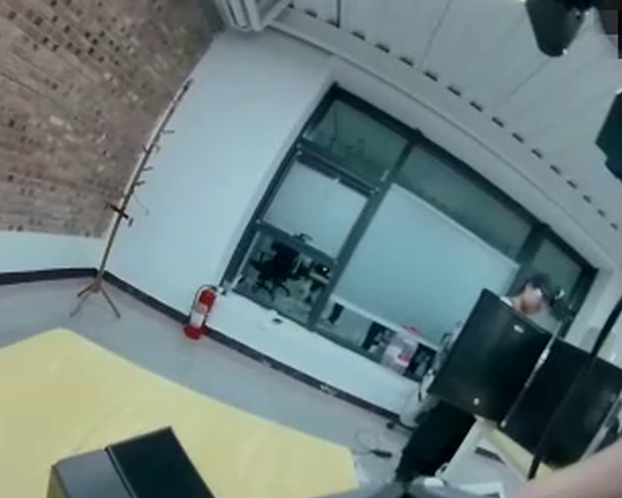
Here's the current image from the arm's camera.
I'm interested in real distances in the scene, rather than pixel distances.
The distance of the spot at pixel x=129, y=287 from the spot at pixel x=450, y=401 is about 2.75 m.
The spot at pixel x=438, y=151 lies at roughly 2.86 m from the camera.
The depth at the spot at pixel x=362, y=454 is 1.65 m.
